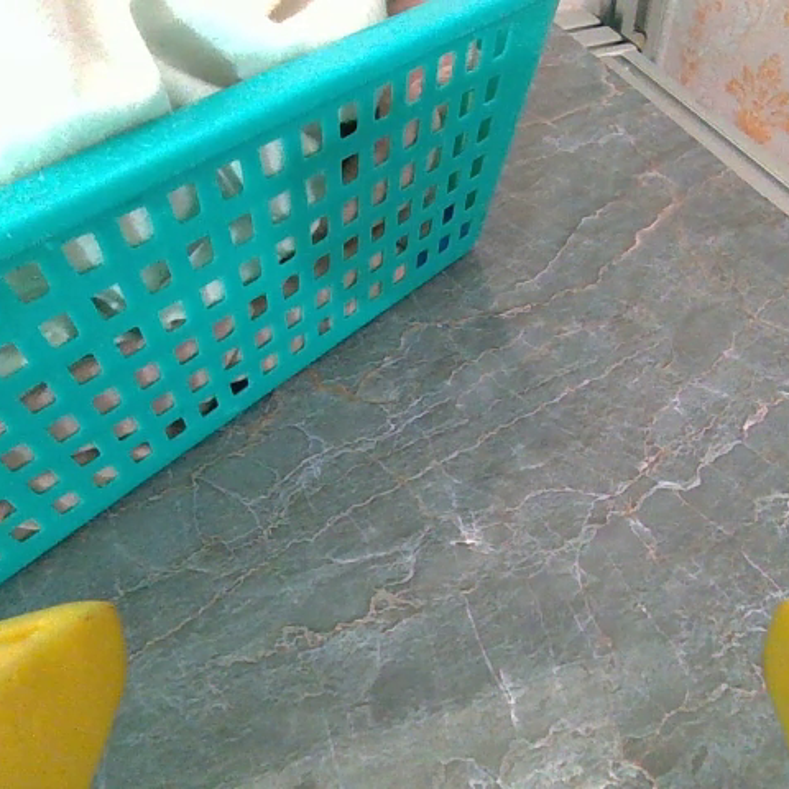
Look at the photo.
- To grab the teal basket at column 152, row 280, do I steer left or right?
- Left
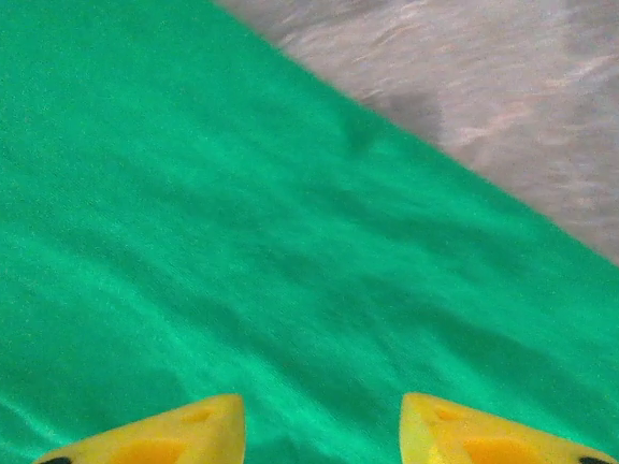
- To grab the green cloth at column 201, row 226, do I steer left or right?
- Left
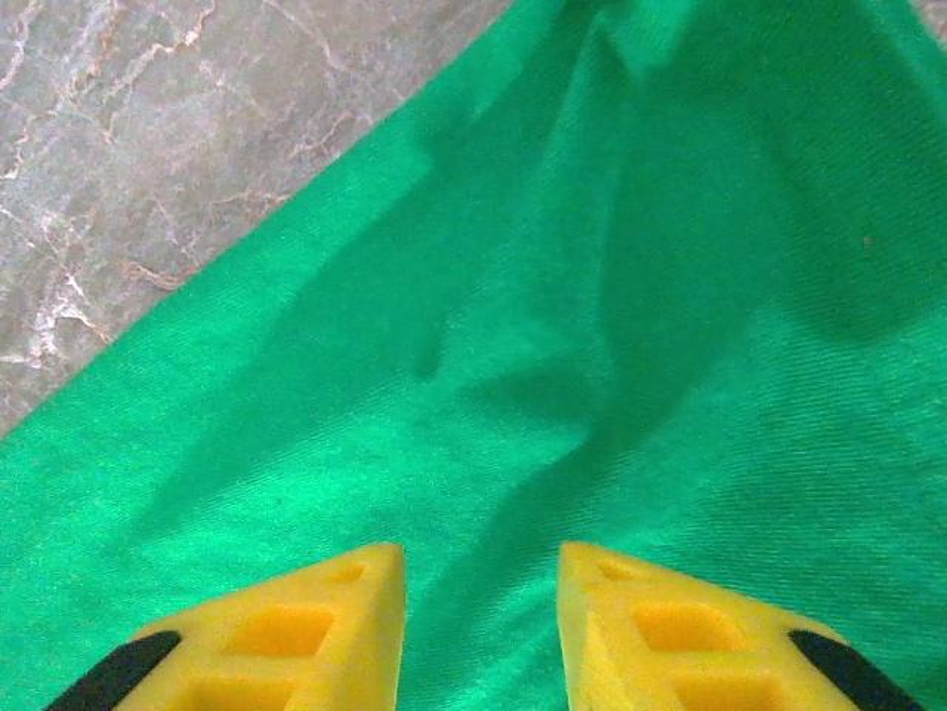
- To grab the green cloth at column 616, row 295, do I steer left or right?
- Right
